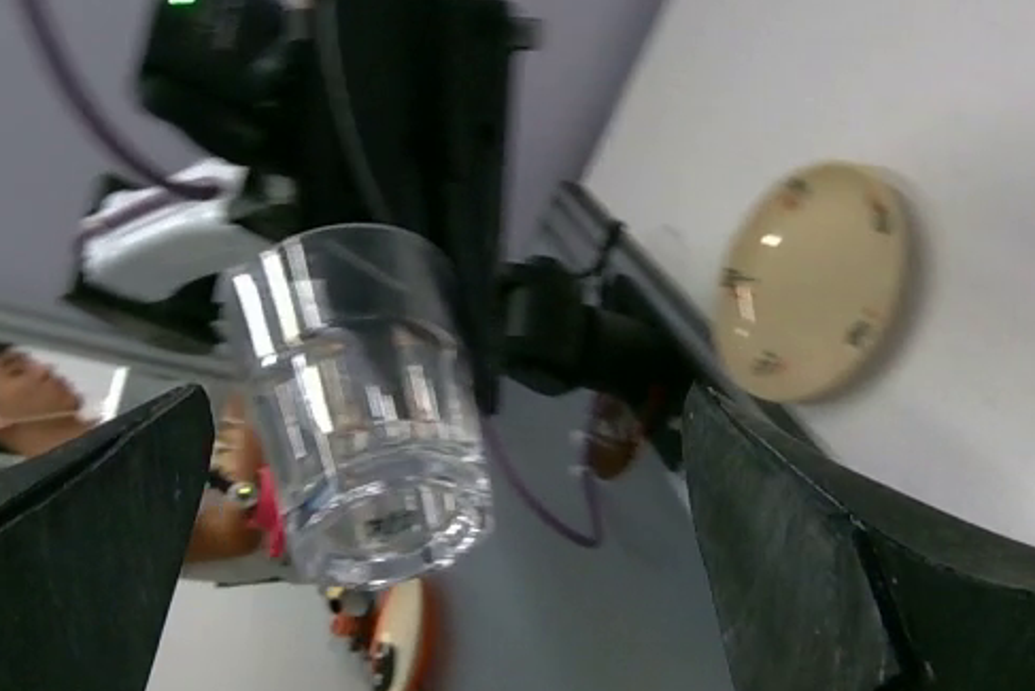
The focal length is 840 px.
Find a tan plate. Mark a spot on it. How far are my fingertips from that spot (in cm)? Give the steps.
Where the fingertips would meet: at (443, 401), depth ≈ 14.9 cm
Tan plate: at (819, 260), depth ≈ 51.6 cm
Forward = object depth − fingertip depth = 51.6 − 14.9 = 36.7 cm
Right of the fingertips ≈ 22.0 cm
Down from the fingertips ≈ -4.1 cm
Total distance = √(forward² + right² + down²) = √(36.7² + 22.0² + (-4.1)²) = 43.0 cm
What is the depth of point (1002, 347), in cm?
39.5
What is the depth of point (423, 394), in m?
0.191
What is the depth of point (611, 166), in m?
0.812
